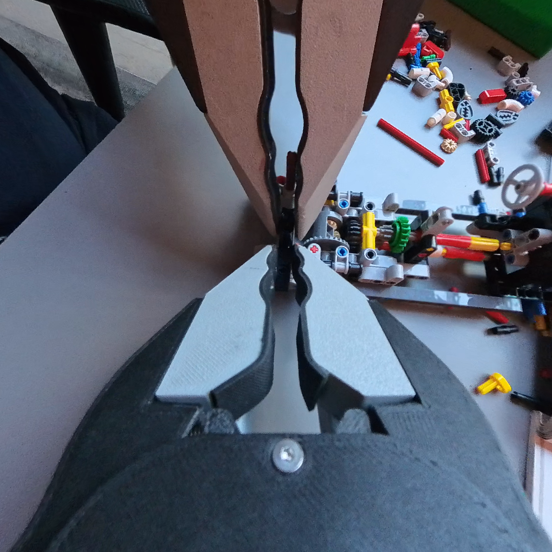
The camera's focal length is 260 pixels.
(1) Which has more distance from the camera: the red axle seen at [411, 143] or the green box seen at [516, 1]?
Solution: It's the green box.
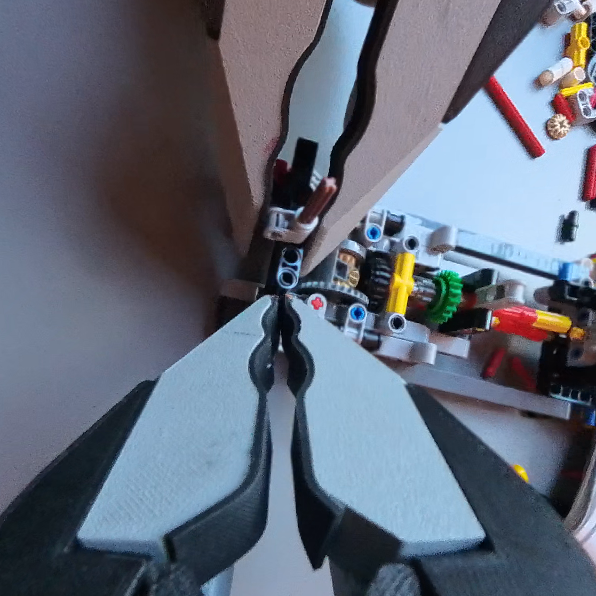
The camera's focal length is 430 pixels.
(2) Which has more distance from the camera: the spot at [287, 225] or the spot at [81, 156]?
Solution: It's the spot at [81, 156].
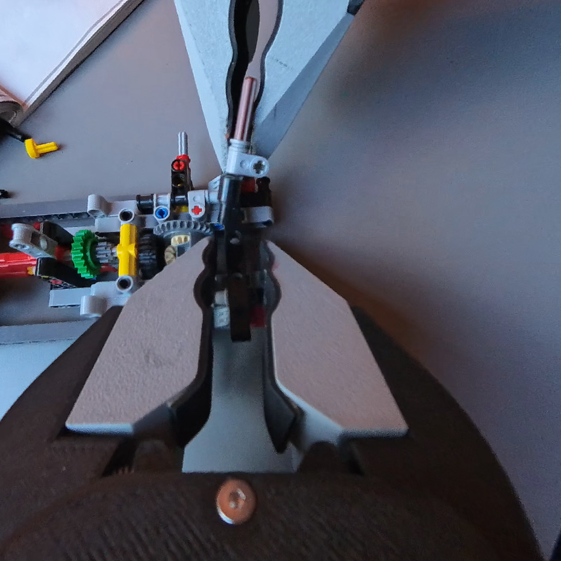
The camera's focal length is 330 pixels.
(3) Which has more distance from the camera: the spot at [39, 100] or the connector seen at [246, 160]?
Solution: It's the spot at [39, 100].
